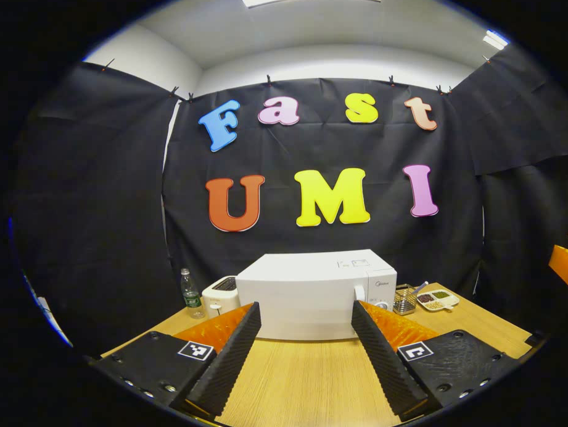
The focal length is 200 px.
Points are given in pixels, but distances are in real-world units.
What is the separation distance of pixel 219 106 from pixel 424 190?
1245 millimetres

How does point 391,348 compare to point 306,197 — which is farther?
point 306,197

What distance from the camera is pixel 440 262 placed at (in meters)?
0.70

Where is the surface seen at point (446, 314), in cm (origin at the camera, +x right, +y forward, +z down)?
(50.9, 38.7, 37.6)

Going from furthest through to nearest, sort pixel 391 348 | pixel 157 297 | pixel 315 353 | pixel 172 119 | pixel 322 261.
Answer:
pixel 172 119 > pixel 157 297 > pixel 322 261 > pixel 315 353 > pixel 391 348

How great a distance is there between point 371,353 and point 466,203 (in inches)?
41.87

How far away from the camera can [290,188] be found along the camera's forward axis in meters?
0.90

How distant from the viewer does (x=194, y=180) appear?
0.93m

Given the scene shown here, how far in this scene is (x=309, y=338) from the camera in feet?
1.39

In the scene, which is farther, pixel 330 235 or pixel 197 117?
pixel 197 117

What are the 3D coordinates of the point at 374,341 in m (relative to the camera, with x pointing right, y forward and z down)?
(0.046, 0.077, 0.080)

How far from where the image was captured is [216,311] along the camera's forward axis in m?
0.49

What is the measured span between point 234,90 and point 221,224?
0.93m

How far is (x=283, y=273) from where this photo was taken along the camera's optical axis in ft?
1.54

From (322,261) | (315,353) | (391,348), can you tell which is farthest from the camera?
(322,261)

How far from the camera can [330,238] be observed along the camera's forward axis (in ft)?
2.81

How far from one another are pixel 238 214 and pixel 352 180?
561mm

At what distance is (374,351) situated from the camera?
2.83 inches

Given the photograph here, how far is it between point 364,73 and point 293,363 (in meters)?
1.65

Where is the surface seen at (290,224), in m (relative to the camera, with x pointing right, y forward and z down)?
(0.027, 0.885, 0.054)

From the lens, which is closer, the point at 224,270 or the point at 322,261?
the point at 322,261

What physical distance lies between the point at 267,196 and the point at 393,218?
1.936 ft

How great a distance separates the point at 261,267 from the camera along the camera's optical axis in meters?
0.53
